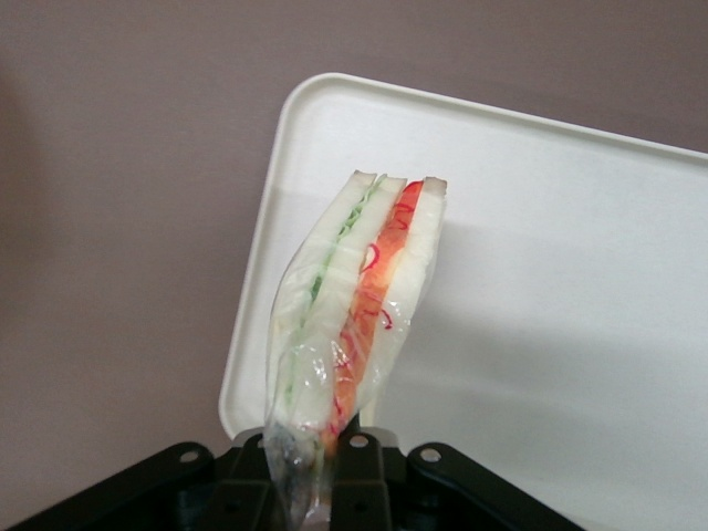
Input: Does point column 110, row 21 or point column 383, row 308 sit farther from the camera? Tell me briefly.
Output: point column 110, row 21
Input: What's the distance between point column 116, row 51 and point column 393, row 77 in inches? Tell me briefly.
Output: It comes to 8 inches.
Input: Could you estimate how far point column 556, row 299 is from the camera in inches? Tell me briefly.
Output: Close to 11 inches.
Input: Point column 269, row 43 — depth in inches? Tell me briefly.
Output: Close to 11 inches.
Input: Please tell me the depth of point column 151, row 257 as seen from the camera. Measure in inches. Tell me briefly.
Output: Somewhere near 12 inches.
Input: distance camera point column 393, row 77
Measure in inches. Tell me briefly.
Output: 11 inches.
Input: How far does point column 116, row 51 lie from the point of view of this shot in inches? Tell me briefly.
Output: It's about 12 inches away.
